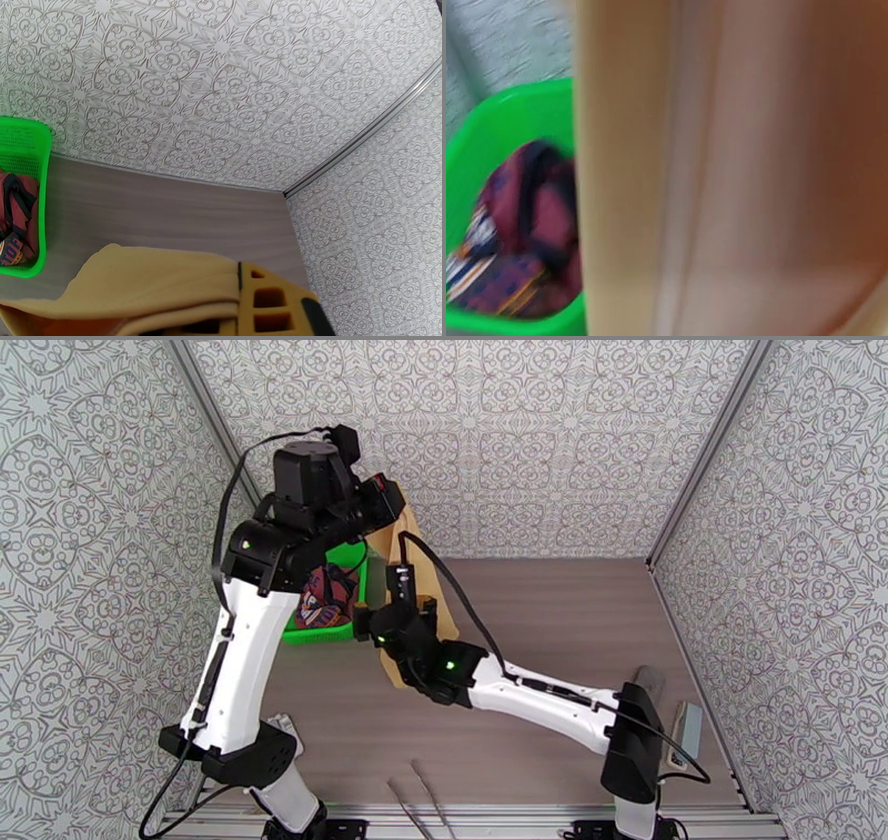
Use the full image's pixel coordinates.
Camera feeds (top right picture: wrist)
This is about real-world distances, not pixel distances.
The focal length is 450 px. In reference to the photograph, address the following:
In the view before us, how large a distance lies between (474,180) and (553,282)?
0.795 ft

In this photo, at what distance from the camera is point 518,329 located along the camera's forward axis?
337 mm

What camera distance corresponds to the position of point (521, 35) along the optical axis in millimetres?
589

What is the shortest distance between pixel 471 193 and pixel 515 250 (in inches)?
7.96

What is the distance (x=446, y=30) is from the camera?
0.587 meters

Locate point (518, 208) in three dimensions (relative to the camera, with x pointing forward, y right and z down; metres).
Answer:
(0.398, -0.135, 0.037)

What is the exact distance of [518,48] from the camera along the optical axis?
1.985 feet

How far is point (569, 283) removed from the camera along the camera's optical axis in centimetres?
40.9

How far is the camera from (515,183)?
15.96 inches

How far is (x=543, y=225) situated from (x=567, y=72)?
0.283m

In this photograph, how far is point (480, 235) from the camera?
39.7 centimetres

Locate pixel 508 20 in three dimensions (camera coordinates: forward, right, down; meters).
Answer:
(0.576, -0.218, -0.207)

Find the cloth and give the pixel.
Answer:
[795, 159]

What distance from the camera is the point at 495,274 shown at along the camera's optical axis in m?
0.377
